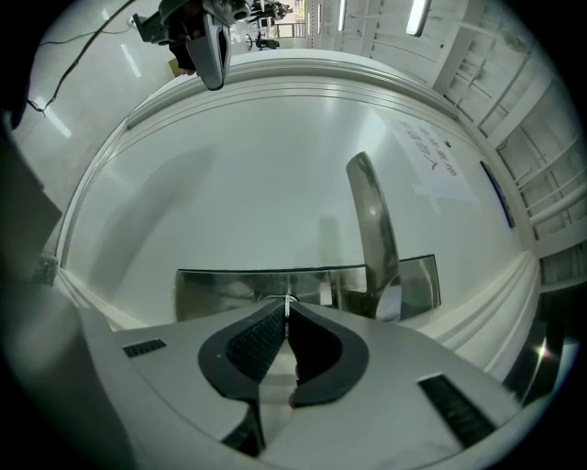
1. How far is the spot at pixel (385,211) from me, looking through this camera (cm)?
8.9 cm
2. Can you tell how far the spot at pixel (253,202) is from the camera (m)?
0.173 m
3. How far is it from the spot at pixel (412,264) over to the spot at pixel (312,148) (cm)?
22.5 cm
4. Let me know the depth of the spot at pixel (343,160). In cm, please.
19.7 cm
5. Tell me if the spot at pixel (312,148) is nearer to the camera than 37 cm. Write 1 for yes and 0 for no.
1
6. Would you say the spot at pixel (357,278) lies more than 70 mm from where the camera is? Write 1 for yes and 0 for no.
1
